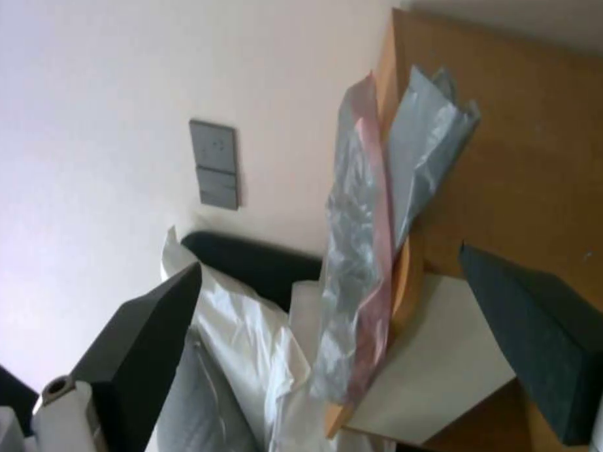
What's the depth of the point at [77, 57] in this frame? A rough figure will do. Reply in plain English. Somewhere near 0.56 m.
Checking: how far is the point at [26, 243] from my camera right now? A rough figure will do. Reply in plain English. 0.97 m.
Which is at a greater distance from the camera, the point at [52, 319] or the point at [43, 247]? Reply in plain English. That's the point at [52, 319].
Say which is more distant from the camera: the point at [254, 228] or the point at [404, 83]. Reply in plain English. The point at [254, 228] is more distant.
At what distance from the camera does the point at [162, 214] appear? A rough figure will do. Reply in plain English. Depth: 0.79 m.
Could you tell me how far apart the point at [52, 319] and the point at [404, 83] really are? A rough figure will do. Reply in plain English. It comes to 1.53 m.
